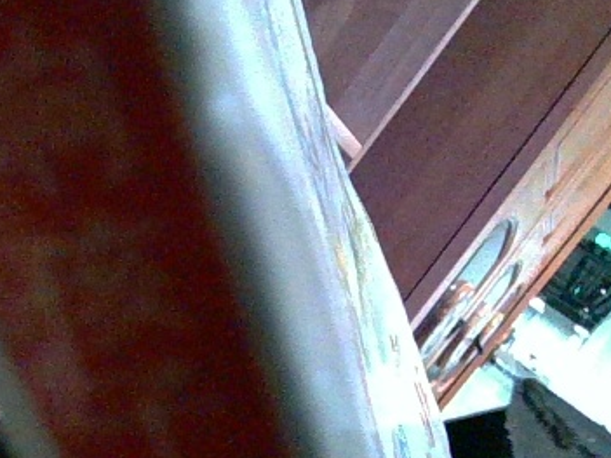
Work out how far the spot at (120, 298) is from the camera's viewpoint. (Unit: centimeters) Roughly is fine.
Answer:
6cm
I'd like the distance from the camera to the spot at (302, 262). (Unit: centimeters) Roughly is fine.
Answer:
7cm
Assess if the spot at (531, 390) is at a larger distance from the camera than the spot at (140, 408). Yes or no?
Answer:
yes
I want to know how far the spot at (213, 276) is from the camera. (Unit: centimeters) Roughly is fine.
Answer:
6cm
